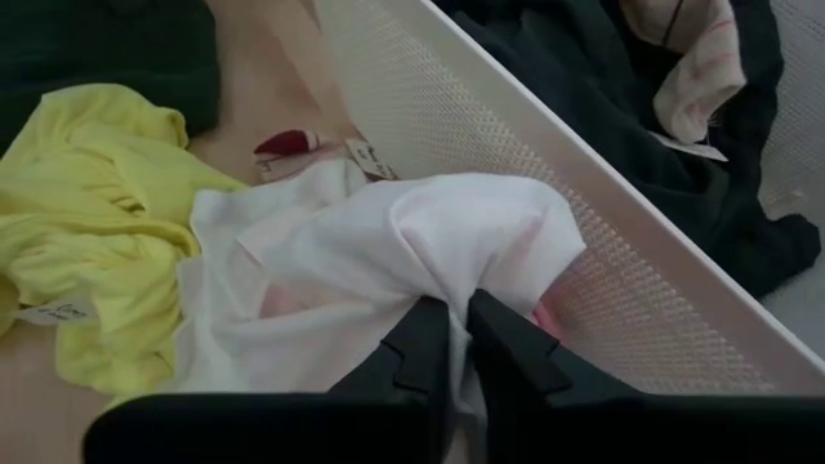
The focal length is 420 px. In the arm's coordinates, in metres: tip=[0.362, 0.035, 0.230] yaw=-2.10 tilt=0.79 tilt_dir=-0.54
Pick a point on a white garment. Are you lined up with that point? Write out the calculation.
White garment: pixel (484, 263)
Going straight down, the gripper lands at: (455, 305)
Gap right in the image ≈ 0.007 m
Gap up in the image ≈ 0.009 m
Image right, in the arm's axes = (cos(yaw), sin(yaw)) = (cos(-2.10), sin(-2.10)) = (-0.505, -0.863)
Image up, in the arm's axes = (-sin(yaw), cos(yaw)) = (0.863, -0.505)
Move = gap right · image right + gap up · image up = 0.007 · (-0.505, -0.863) + 0.009 · (0.863, -0.505) = (0.004, -0.011) m
Target = tip + move = (0.362, 0.035) + (0.004, -0.011) = (0.366, 0.024) m
Length of the move = √(0.004² + (-0.011)²) = 0.012 m
Lined up (within 0.02 m)? 0.012 < 0.02, so yes
